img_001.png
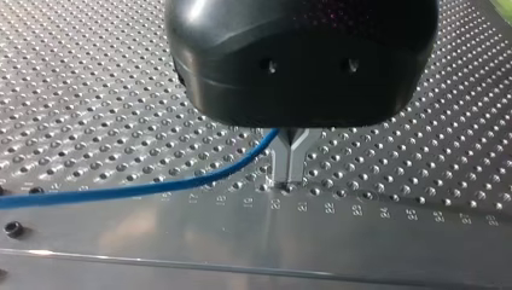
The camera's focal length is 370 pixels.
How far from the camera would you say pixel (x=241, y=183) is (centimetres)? roughly 28.0 cm
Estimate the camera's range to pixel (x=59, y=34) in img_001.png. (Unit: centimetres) roughly 43.6 cm
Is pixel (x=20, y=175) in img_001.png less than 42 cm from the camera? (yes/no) yes
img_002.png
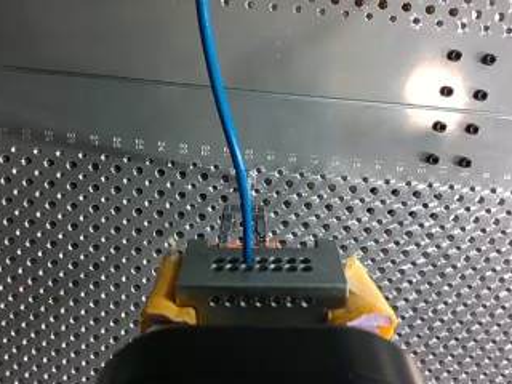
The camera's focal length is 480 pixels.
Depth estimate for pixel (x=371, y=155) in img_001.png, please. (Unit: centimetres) roughly 31.7 cm
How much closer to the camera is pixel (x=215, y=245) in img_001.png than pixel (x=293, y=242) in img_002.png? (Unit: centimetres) 22.7 cm
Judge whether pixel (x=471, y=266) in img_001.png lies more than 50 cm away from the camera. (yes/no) no
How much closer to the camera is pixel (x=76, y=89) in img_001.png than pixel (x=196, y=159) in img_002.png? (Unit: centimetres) 8.3 cm
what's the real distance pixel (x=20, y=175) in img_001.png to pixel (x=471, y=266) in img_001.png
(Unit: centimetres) roughly 32.3 cm
